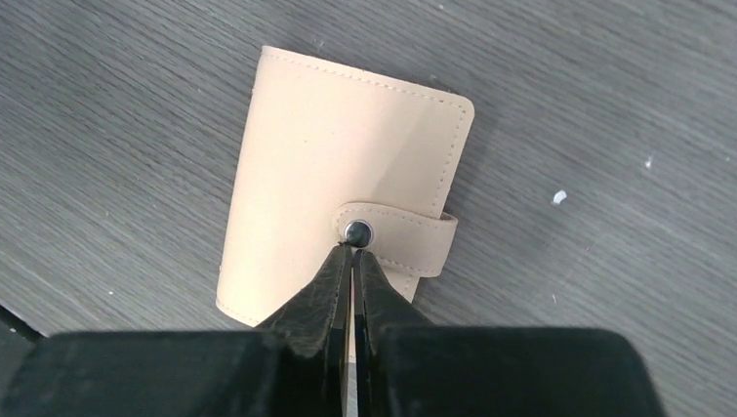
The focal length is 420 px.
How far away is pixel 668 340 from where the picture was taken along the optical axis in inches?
5.89

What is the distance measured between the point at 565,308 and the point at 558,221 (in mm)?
33

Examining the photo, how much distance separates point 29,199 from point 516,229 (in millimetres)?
223

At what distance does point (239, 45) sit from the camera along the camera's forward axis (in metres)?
0.164

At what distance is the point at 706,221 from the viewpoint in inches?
5.54

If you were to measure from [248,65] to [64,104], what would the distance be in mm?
92

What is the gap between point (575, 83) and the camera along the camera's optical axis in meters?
0.142

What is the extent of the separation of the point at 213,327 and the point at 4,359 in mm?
133

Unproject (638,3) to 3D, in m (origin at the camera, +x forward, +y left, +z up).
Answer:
(0.134, -0.085, 0.065)

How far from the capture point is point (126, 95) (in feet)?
0.584

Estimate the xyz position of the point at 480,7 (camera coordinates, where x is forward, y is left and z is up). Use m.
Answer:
(0.144, -0.038, 0.068)

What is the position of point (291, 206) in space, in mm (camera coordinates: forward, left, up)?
(151, 28, 1)

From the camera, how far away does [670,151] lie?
140 millimetres

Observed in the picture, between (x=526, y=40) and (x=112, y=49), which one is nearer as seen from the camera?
(x=526, y=40)

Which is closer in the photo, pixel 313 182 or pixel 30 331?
pixel 313 182

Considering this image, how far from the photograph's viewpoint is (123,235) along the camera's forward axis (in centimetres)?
19.1

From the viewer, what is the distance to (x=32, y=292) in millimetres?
210

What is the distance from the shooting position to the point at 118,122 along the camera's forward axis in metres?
0.181

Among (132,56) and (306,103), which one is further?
(132,56)

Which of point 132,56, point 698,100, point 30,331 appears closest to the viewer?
point 698,100

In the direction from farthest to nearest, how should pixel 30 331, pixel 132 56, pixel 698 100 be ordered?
1. pixel 30 331
2. pixel 132 56
3. pixel 698 100

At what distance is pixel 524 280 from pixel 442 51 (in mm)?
88
